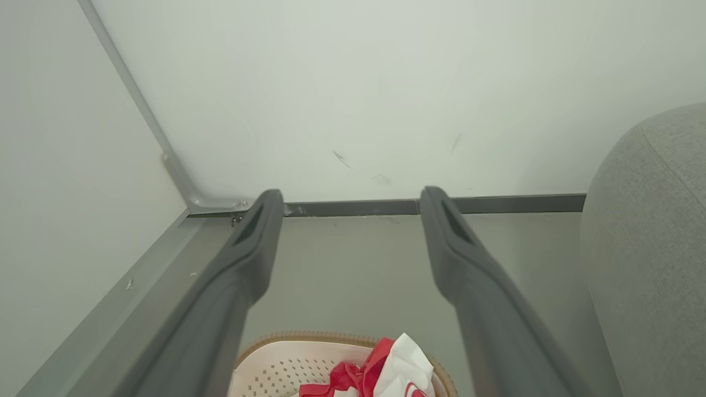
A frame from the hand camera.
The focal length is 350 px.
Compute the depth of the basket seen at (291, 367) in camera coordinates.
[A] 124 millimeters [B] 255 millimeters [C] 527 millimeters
[C]
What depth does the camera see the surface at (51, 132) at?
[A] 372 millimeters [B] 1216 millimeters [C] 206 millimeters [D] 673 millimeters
[D]
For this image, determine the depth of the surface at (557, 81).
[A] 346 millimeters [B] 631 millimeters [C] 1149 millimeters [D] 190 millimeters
[B]
